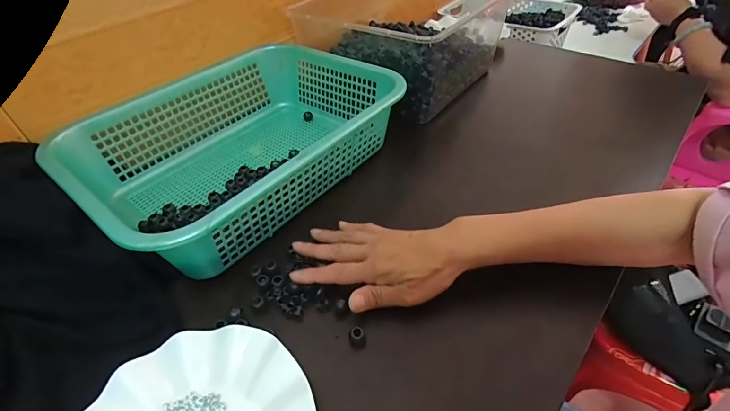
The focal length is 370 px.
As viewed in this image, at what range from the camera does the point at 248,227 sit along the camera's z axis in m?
0.39

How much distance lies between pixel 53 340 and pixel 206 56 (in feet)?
1.42

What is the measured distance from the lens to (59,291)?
1.034 feet

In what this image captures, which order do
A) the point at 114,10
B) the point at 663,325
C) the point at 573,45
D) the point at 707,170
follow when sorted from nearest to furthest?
the point at 114,10 → the point at 663,325 → the point at 707,170 → the point at 573,45

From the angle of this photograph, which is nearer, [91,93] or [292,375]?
[292,375]

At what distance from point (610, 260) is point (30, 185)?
1.841 ft

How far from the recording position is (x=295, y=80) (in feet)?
2.05

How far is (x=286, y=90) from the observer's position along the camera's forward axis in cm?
63.6

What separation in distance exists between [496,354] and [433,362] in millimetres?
57

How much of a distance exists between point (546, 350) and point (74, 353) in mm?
396

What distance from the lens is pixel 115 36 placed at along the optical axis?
0.48 metres

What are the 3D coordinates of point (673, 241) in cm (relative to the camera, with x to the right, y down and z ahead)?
(27.3, 3.2, 32.8)

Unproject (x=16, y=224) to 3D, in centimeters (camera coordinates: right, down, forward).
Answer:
(-29.8, 1.6, 31.7)

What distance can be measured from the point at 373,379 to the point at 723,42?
1.03 m

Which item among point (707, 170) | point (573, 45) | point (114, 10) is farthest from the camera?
point (573, 45)

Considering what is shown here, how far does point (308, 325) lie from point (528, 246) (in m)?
0.22

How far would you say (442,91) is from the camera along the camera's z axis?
590 millimetres

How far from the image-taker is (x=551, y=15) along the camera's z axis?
3.046 ft

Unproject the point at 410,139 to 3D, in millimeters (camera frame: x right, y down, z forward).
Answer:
(73, -105, 593)

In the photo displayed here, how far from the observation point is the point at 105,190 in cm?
47.8

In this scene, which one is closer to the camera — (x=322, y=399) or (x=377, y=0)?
(x=322, y=399)

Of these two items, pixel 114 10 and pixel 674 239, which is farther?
pixel 114 10

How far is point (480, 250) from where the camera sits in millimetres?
347
